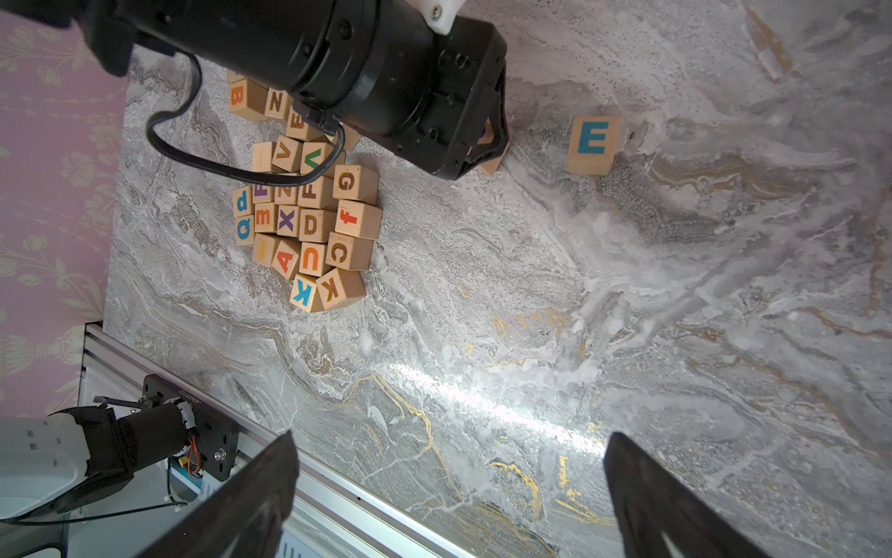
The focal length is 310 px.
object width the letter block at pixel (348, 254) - 4.1 centimetres
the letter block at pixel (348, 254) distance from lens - 29.1 centimetres
